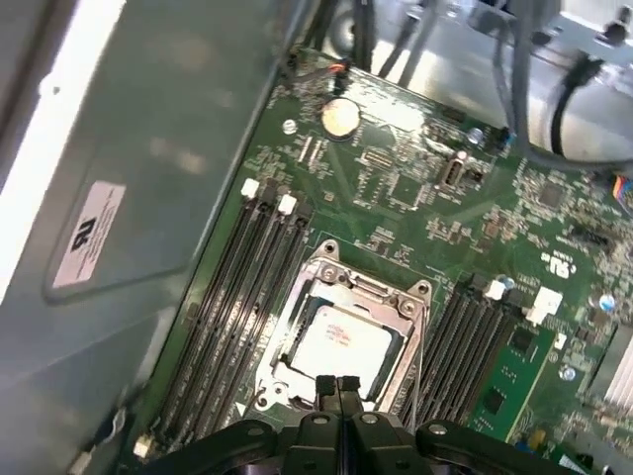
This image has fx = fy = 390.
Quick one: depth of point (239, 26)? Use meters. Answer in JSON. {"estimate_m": 0.14}
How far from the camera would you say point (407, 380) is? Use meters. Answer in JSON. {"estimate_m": 0.22}
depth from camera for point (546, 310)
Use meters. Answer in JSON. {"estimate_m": 0.22}
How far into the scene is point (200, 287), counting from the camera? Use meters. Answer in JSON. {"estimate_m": 0.22}
